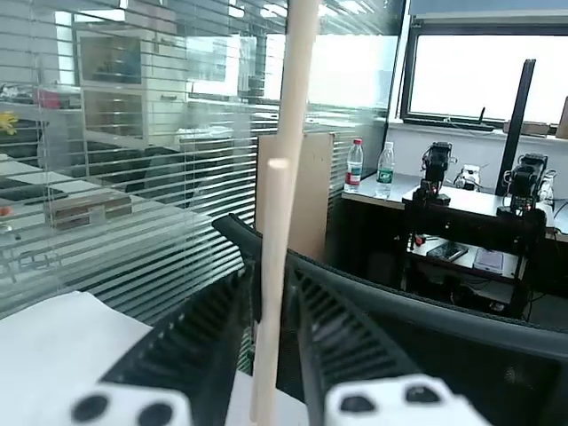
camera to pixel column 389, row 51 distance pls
That's 1.69 metres.
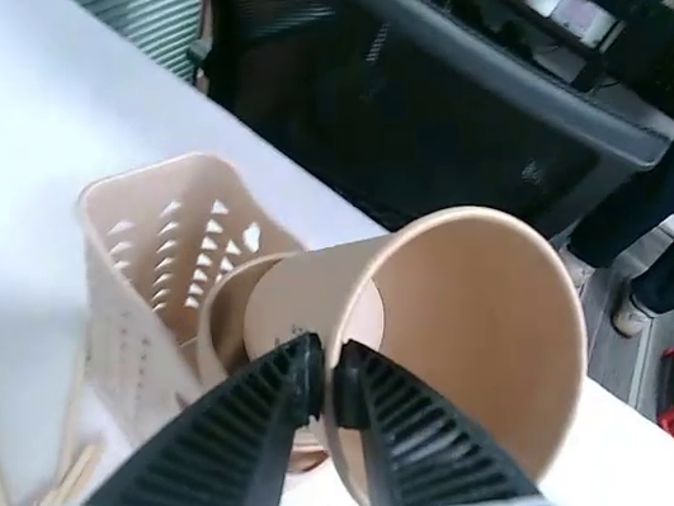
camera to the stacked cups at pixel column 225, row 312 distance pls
That's 0.23 metres.
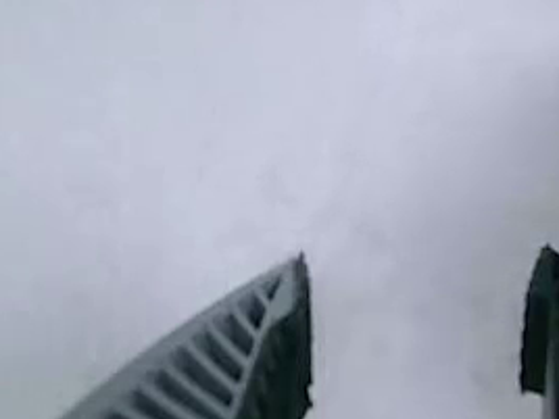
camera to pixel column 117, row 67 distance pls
That's 0.29 metres.
